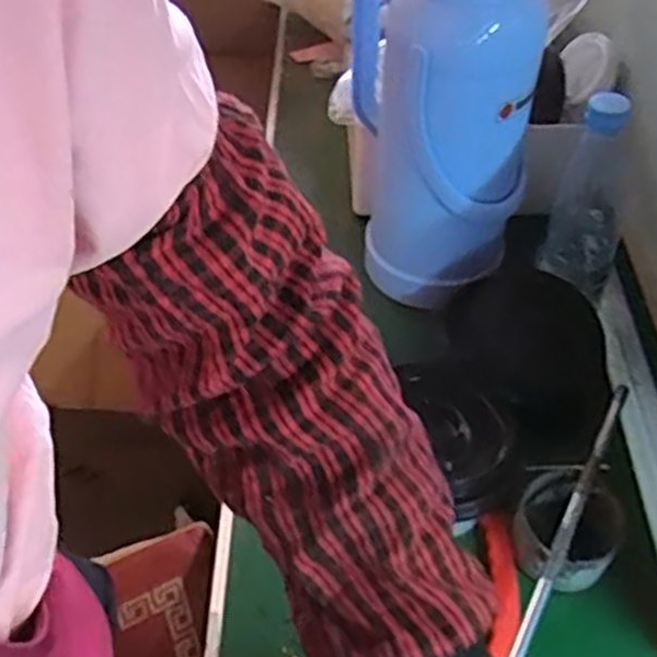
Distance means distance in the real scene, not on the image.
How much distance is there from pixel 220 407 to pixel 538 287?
42.8 centimetres

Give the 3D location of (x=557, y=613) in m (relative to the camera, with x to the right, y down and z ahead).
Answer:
(0.167, 0.207, 0.612)

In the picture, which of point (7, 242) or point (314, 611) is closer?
point (7, 242)

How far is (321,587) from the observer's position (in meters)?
0.403

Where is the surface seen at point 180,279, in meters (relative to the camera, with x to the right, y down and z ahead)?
(-0.059, -0.020, 0.329)

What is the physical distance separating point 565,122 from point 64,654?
65.4 centimetres

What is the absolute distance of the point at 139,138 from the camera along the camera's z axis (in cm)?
26.8

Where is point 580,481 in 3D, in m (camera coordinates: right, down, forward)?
(0.194, 0.117, 0.641)

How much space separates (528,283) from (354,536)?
1.380 ft

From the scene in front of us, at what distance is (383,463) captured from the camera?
399 mm

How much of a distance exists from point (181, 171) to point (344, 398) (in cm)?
14.7

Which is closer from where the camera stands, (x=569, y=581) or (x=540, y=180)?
(x=569, y=581)

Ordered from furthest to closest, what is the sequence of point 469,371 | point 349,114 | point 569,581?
point 349,114 → point 469,371 → point 569,581

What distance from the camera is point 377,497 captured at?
39.7 centimetres

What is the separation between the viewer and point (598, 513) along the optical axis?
0.625 m

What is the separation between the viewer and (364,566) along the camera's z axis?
0.397 meters

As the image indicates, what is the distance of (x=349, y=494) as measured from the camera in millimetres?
392

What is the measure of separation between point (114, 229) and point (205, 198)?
52mm

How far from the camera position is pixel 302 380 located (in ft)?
1.292

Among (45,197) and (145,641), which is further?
(145,641)

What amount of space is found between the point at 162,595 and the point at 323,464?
30.7 cm

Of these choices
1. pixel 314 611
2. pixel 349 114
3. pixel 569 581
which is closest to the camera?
pixel 314 611

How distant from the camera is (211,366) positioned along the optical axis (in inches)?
14.51
